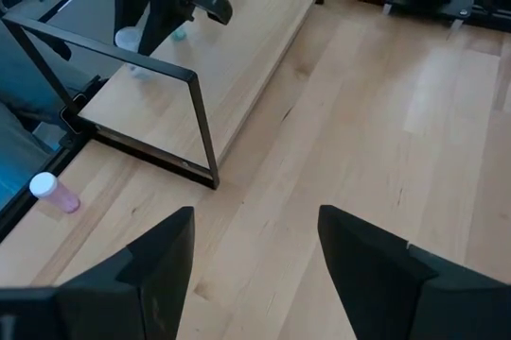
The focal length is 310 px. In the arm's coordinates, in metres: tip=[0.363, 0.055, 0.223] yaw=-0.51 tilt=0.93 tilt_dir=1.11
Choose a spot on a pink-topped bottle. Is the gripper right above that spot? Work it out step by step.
Pink-topped bottle: at (46, 187)
Where the gripper would land: (264, 310)
Error right in the picture ≈ -0.226 m
Error up in the picture ≈ 0.114 m
Picture right, in the arm's axes = (cos(yaw), sin(yaw)) = (cos(-0.51), sin(-0.51)) = (0.873, -0.488)
Picture up, in the arm's axes = (-sin(yaw), cos(yaw)) = (0.488, 0.873)
Move = error right × picture right + error up × picture up = -0.226 × (0.873, -0.488) + 0.114 × (0.488, 0.873) = (-0.142, 0.210) m
Goal = tip + move = (0.363, 0.055) + (-0.142, 0.210) = (0.221, 0.265) m
Length of the move = √((-0.142)² + 0.210²) = 0.254 m
Lined up (within 0.02 m)? 0.254 ≥ 0.02, so no
